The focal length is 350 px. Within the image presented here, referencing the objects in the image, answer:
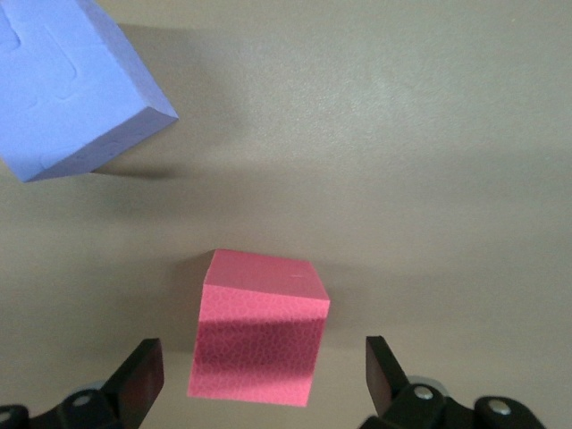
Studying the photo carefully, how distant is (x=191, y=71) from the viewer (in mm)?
193

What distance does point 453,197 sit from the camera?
0.222 metres

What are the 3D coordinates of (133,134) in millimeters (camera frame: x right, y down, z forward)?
(-76, -40, 170)

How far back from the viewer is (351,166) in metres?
0.212

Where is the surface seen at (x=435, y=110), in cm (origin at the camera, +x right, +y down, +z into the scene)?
(9.0, -6.4, 21.0)

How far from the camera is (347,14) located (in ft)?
0.636

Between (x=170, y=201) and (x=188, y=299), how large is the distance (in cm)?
6.4

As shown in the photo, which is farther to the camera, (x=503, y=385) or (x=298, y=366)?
(x=503, y=385)

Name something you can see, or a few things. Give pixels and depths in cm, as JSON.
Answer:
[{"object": "purple block", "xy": [71, 80], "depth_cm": 13.4}, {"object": "red block", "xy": [260, 332], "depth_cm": 16.4}]

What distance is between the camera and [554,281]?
24.1cm

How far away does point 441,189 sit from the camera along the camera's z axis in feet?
0.722

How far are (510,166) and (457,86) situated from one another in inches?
2.52

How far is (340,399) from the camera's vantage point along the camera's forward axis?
0.245m

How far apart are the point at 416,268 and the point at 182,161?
163 mm

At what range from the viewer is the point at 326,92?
0.661 feet

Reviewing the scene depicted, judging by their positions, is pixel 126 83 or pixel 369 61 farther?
pixel 369 61

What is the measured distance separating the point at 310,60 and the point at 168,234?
0.133 m

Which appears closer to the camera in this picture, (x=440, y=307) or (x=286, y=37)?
(x=286, y=37)
